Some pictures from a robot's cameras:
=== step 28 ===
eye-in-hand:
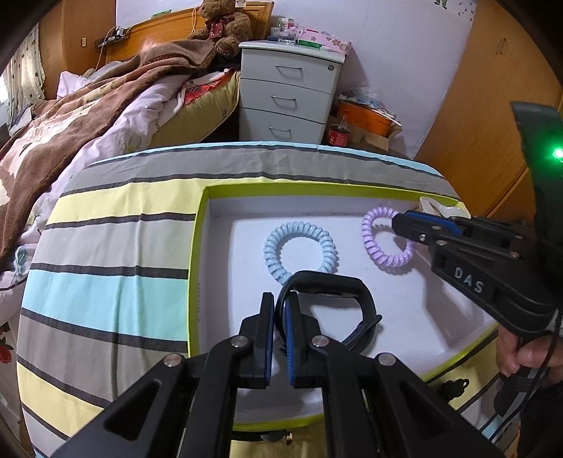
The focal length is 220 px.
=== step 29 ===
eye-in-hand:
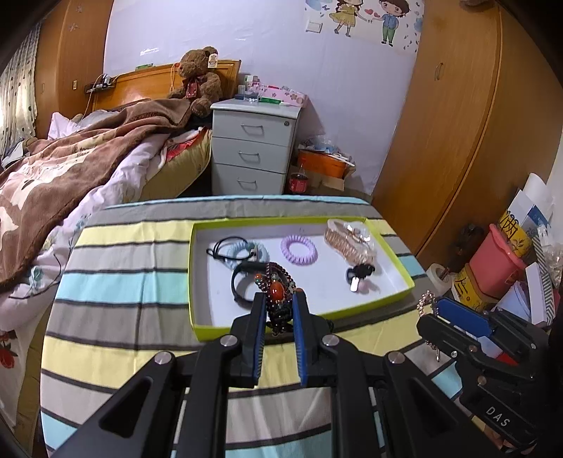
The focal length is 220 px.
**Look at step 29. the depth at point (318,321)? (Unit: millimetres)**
It's 95mm away.

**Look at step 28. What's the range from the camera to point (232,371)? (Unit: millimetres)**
It's roughly 61mm from the lens.

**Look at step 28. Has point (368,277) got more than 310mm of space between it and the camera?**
No.

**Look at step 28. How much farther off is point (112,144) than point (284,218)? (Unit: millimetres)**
It's 150mm farther away.

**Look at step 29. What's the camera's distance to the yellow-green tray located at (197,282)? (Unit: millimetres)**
Close to 234mm.

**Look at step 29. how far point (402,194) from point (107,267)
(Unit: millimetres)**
Just about 1153mm.

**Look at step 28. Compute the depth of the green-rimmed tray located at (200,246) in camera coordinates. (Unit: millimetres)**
The camera is 129mm from the green-rimmed tray located at (200,246).

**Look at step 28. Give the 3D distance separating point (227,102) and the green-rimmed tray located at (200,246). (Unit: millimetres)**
Just about 827mm.

